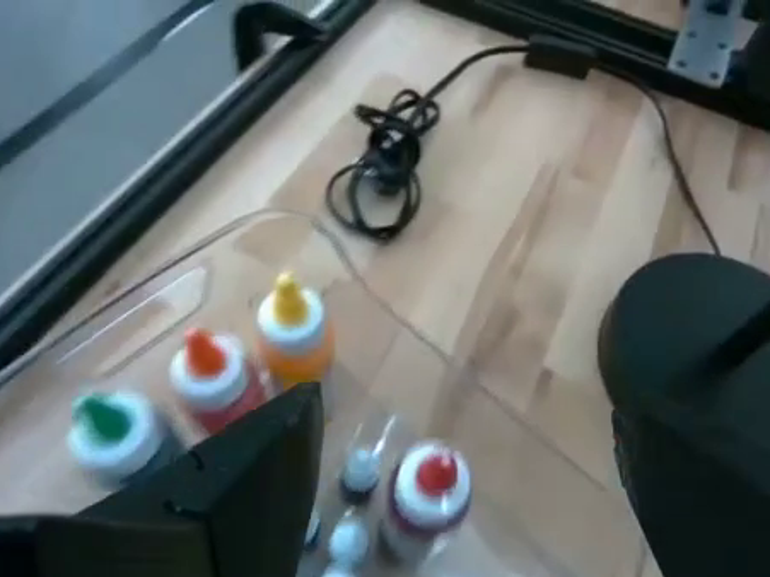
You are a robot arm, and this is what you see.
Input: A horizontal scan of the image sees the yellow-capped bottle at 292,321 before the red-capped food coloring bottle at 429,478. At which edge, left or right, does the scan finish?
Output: right
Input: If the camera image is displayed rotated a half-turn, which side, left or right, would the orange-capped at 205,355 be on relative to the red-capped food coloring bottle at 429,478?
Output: right
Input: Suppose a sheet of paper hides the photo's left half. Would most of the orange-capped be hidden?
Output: yes
